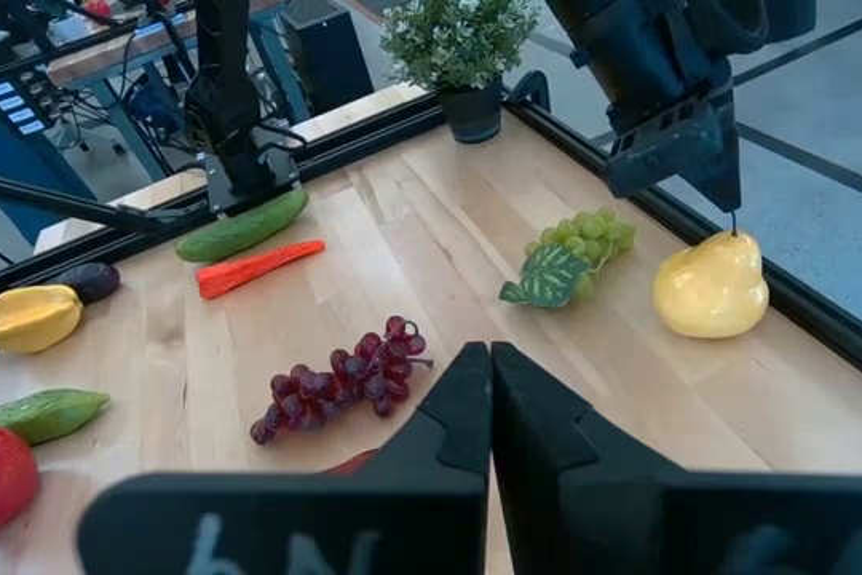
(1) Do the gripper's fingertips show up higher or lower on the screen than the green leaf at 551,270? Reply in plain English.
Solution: In the image, the gripper's fingertips appear lower than the green leaf at 551,270.
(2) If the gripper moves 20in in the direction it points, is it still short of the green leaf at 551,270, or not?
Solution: No.
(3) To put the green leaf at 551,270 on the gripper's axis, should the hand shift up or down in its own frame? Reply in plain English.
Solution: In gripper coordinates, the vertical direction toward the green leaf at 551,270 is down.
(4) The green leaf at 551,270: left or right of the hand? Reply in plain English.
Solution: Horizontally, the green leaf at 551,270 is offset from the gripper to the right.
